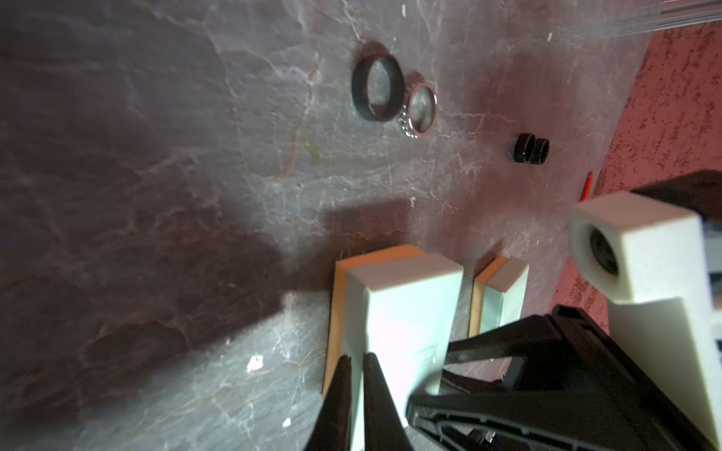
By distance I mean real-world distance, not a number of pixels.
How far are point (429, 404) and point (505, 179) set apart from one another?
0.18 meters

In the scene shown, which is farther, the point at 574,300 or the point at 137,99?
the point at 574,300

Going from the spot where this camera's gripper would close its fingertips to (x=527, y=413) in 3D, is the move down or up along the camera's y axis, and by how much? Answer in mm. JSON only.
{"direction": "down", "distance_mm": 22}

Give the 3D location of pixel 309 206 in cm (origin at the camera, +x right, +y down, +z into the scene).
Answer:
(-1.9, -0.6, 9.9)

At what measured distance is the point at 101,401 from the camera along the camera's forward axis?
7.2 centimetres

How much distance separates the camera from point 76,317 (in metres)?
0.06

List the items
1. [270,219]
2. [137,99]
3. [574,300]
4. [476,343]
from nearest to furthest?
1. [137,99]
2. [270,219]
3. [476,343]
4. [574,300]

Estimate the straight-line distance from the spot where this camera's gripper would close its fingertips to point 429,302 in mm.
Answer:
38

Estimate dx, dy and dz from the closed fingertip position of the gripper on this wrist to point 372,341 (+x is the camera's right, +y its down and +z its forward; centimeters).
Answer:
(0.6, -0.8, 0.2)

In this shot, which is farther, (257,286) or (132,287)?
(257,286)

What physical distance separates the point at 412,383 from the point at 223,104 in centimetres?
12.9

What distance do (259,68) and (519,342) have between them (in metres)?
0.17

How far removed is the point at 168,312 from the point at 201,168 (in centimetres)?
4.2

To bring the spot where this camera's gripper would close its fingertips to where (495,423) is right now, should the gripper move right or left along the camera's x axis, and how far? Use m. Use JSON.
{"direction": "right", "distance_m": 0.059}

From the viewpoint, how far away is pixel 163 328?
0.08 metres

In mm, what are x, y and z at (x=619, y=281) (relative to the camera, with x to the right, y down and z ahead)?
(97, 20, 94)

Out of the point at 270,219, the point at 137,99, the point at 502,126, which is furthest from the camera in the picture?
the point at 502,126

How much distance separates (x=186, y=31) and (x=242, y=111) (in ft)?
0.07

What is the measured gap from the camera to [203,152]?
0.236 ft

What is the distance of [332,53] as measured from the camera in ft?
0.29

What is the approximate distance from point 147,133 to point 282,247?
5.1 centimetres

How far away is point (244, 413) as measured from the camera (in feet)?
0.34

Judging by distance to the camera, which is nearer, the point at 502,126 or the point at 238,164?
the point at 238,164

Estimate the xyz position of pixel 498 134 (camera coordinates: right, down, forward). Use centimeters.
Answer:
(10.2, -6.1, 18.5)

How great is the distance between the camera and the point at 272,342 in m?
0.10

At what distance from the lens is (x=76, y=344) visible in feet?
0.21

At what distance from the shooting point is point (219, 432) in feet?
0.33
